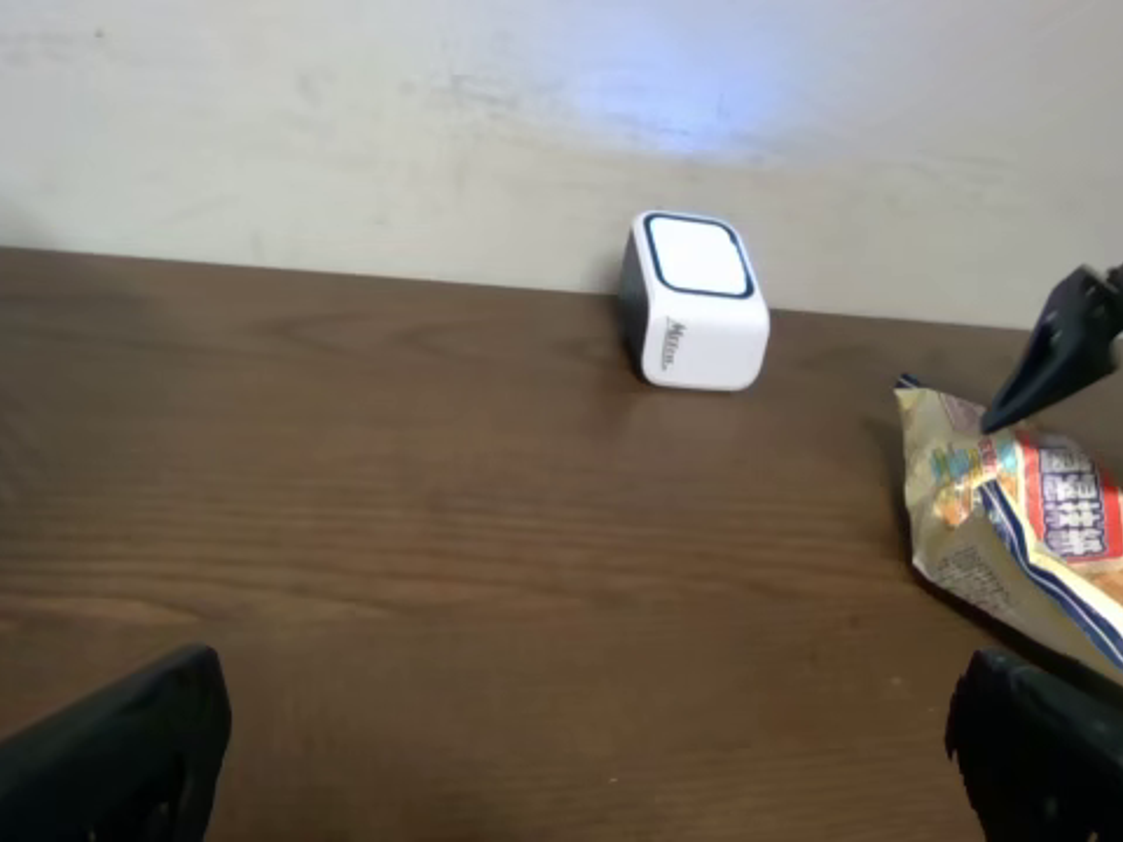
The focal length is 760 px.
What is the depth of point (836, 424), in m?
0.533
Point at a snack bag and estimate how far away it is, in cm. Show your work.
Position in the image: (1035, 546)
Endpoints: (1015, 628), (1106, 478)
Span in the image = √((1106 − 1015)² + (628 − 478)²) = 175 px
Actual span ≈ 8.5 cm
Depth = focal length × actual span / span in the image = 760 × 8.5 / 175 = 36.9 cm
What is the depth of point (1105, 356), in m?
0.328
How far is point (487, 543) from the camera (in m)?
0.365
